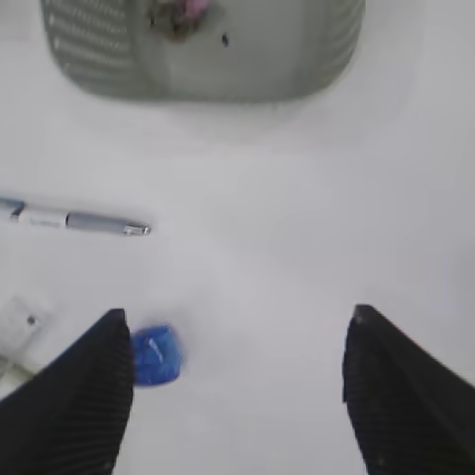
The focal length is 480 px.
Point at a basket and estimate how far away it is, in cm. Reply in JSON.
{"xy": [209, 50], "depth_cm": 31.7}
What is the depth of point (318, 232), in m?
0.319
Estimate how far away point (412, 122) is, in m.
0.306
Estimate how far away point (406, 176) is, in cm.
30.9
